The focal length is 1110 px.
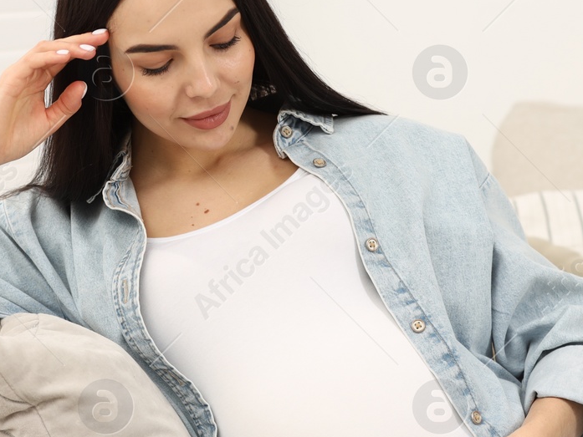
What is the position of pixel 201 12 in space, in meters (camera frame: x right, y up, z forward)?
(-0.11, 0.25, 1.35)

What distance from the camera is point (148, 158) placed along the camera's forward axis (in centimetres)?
157

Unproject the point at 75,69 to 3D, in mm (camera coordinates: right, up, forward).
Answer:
(-287, 198, 1478)

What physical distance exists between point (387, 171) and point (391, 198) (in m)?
0.05

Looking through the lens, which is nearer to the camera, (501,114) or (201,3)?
(201,3)

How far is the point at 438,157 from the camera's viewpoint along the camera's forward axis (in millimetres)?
1540

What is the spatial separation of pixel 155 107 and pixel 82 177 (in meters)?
0.19

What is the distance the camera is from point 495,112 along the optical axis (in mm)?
2485

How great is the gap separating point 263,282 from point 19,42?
1.14 meters

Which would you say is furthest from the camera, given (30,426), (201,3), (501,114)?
(501,114)

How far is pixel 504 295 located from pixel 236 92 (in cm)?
44

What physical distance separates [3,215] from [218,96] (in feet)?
1.14

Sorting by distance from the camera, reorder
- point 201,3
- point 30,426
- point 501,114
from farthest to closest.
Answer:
point 501,114 > point 201,3 > point 30,426

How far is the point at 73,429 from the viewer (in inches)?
44.3

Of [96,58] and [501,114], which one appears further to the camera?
[501,114]

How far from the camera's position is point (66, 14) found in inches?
56.4

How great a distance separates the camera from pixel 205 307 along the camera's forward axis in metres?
1.39

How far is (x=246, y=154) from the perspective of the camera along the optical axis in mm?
1543

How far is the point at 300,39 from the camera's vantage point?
2736 millimetres

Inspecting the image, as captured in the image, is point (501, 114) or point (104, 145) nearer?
point (104, 145)

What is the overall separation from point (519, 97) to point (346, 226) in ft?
3.72

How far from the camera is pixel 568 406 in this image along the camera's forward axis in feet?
4.42

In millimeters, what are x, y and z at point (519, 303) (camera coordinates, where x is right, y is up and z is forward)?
(301, -113, 1469)
